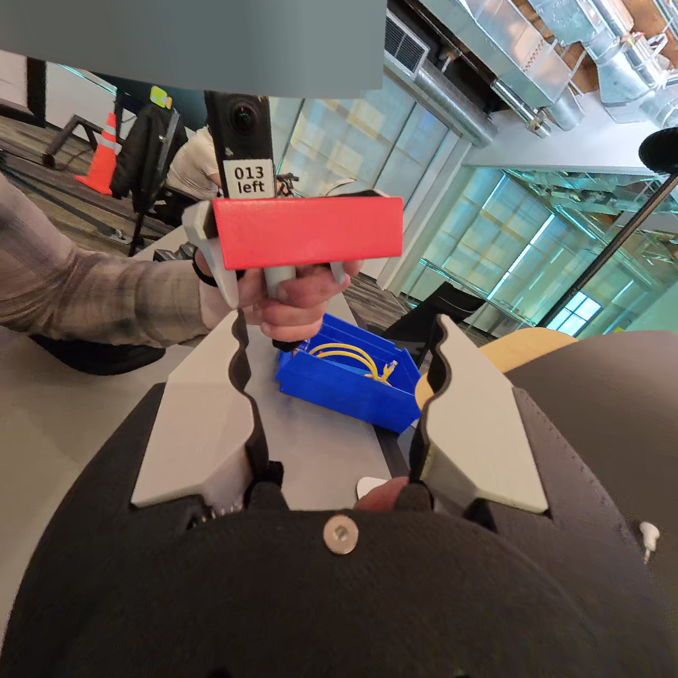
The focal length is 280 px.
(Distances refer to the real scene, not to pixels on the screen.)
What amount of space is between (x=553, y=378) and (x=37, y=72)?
936 mm

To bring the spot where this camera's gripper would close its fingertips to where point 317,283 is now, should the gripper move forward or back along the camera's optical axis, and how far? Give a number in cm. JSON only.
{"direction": "forward", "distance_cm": 6.3}

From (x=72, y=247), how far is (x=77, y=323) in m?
0.086

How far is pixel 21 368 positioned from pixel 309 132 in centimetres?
516.5

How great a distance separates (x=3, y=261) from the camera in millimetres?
262

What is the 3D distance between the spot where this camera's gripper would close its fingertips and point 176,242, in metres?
1.043

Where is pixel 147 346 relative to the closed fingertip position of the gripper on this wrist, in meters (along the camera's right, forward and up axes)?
(-0.286, 0.271, -0.026)

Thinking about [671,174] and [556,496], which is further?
[671,174]

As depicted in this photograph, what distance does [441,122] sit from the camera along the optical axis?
15.145ft

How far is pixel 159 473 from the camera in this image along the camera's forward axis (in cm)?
6.3

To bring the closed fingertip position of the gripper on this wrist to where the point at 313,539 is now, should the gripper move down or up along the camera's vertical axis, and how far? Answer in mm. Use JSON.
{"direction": "down", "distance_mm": 49}

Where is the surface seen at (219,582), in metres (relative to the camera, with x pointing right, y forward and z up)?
(-0.019, 0.044, -0.038)

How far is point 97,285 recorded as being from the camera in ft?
0.985

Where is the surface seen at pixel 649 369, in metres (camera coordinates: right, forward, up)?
(0.376, 0.345, -0.037)

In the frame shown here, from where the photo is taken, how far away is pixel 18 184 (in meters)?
2.206

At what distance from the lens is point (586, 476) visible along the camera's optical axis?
0.063 meters

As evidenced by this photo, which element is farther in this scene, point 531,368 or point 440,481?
point 531,368

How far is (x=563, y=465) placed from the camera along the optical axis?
2.57 inches

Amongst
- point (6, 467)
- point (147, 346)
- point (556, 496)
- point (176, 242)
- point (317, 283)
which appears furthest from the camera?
point (176, 242)

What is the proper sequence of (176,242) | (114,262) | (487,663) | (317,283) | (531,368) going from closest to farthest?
(487,663) → (317,283) → (114,262) → (531,368) → (176,242)

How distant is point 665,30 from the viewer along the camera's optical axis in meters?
2.077

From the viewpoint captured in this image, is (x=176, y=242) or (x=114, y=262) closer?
(x=114, y=262)

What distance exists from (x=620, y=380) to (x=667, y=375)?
5.6 centimetres

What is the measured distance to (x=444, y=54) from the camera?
3.719m

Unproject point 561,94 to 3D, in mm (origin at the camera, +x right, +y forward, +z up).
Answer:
(2181, 2786, 2399)

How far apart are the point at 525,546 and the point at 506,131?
5.429 meters

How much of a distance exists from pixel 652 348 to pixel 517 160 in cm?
444.0
